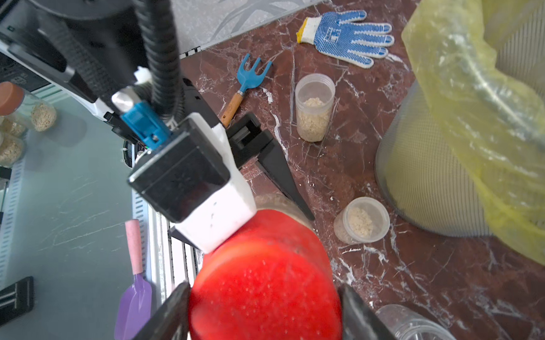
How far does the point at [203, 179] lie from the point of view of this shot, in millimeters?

79 millimeters

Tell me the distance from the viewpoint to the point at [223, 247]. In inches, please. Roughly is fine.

3 inches

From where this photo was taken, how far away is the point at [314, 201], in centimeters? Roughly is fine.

42 centimeters

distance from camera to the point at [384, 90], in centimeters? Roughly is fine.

47 centimeters

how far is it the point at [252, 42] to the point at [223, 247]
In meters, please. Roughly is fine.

0.60 meters

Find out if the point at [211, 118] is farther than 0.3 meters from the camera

no

